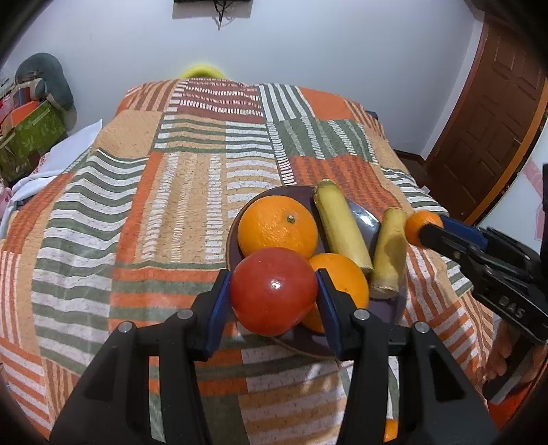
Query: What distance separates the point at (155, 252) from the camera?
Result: Roughly 6.8 inches.
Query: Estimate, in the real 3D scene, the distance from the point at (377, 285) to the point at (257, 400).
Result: I get 5.6 inches.
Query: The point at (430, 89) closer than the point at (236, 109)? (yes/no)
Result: No.
